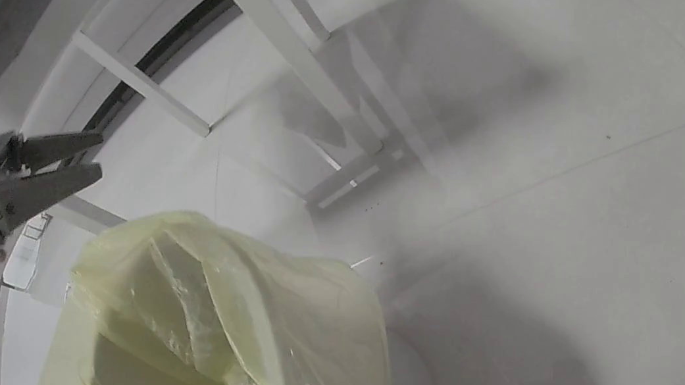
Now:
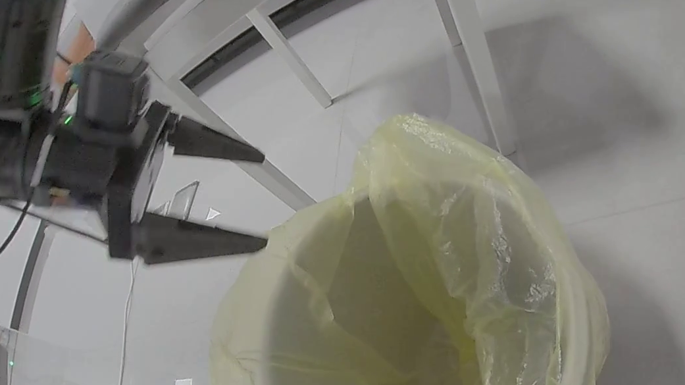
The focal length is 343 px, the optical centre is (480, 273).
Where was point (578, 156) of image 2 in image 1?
[452, 140]
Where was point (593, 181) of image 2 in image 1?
[470, 165]
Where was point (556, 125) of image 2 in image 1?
[427, 108]
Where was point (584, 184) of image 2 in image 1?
[460, 171]
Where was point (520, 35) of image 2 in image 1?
[391, 15]
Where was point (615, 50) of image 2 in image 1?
[492, 10]
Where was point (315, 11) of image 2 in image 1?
[201, 32]
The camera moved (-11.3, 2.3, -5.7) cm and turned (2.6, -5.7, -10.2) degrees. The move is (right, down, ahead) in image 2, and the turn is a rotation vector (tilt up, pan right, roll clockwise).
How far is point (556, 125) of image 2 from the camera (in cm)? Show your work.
Same point in image 1: (427, 108)
Lens distortion: too large to triangulate
Depth by eye ≈ 52.7 cm
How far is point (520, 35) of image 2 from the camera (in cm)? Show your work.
Same point in image 1: (391, 15)
Lens distortion: too large to triangulate
Depth by eye ≈ 64.2 cm
